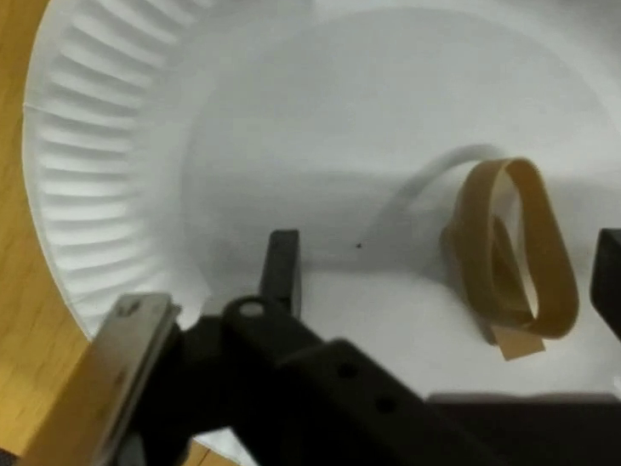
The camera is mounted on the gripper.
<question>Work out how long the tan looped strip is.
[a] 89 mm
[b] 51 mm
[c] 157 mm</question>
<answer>[b]</answer>
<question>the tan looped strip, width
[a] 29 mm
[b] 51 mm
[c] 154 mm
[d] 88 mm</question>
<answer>[a]</answer>
